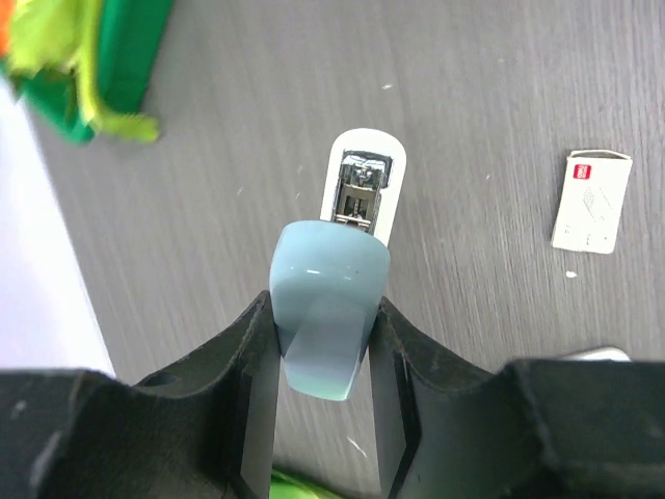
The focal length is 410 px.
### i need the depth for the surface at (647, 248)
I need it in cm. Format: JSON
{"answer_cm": 23.9}

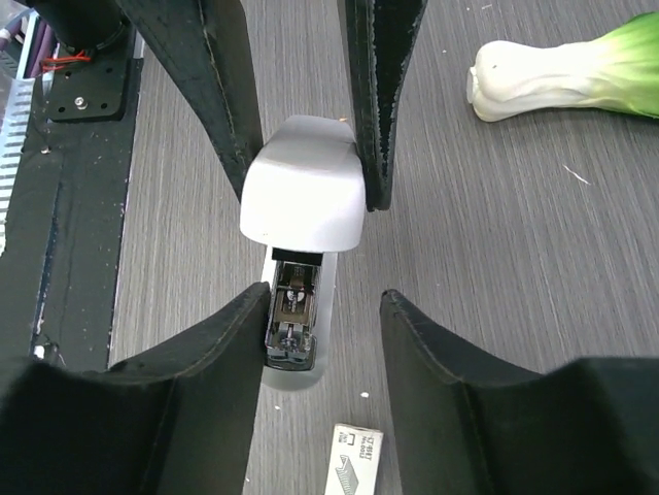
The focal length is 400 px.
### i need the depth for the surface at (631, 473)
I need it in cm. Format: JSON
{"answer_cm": 3.0}

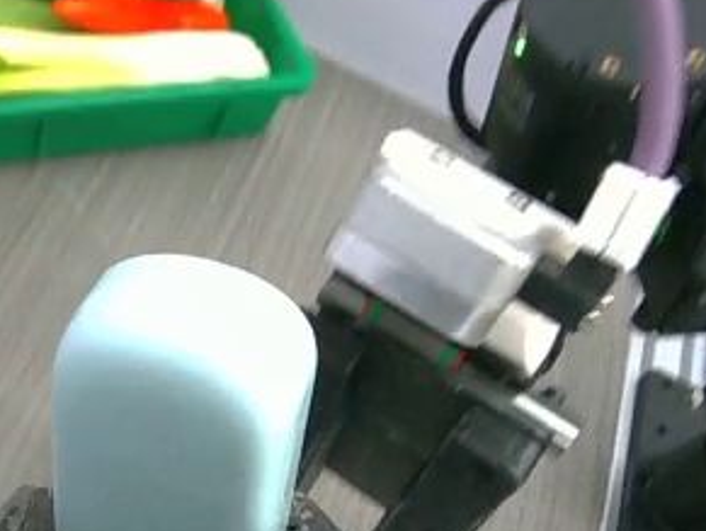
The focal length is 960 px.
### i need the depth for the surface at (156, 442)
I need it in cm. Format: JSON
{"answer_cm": 10.3}

